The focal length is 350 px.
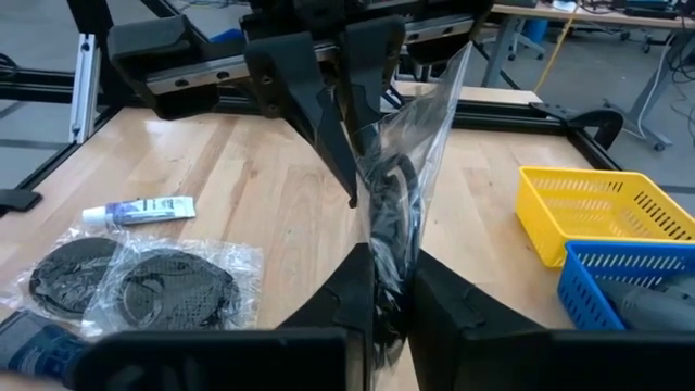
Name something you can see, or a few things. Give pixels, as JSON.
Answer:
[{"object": "film", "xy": [429, 99]}]

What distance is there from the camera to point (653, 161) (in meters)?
2.257

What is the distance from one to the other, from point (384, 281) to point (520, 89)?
331.2 centimetres

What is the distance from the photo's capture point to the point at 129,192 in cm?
39.8

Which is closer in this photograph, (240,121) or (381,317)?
(381,317)

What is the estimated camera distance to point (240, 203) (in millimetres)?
399

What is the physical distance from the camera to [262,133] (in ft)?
1.705

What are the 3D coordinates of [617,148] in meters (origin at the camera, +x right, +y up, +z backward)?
(1.816, 0.334, -2.352)

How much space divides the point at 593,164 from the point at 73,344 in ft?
2.078

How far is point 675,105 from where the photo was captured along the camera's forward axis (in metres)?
2.950

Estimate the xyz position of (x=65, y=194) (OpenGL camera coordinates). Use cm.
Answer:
(-31.7, 0.3, -38.8)

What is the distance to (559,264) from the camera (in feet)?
1.146

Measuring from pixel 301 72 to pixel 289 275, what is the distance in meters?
0.217

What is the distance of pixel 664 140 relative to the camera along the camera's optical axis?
7.828 ft

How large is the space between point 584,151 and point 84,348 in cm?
64.4

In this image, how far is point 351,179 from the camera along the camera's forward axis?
158 mm

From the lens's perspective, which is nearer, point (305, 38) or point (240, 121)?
point (305, 38)

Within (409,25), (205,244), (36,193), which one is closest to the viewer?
(409,25)
